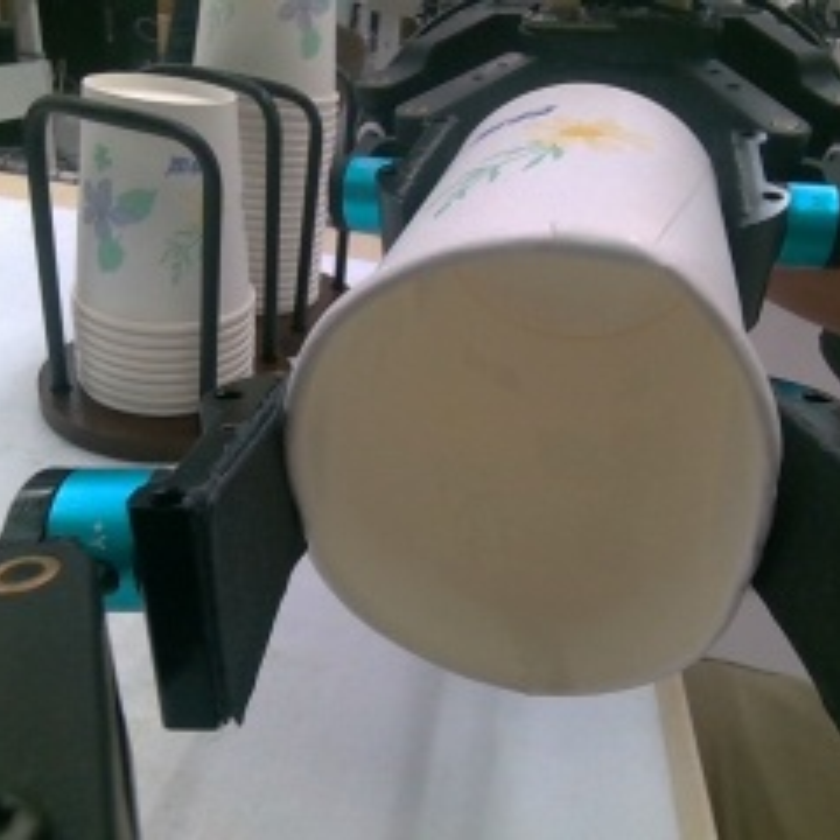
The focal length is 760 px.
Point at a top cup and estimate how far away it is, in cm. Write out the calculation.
Location: (267, 40)
Opposite edges: (197, 49), (334, 49)
Span in pixels = 334 − 197 = 137 px
True span ≈ 6.1 cm
Depth = focal length × true span / span in pixels = 760 × 6.1 / 137 = 33.8 cm
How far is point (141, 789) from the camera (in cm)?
18.5
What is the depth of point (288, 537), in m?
0.095
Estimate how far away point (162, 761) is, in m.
0.192
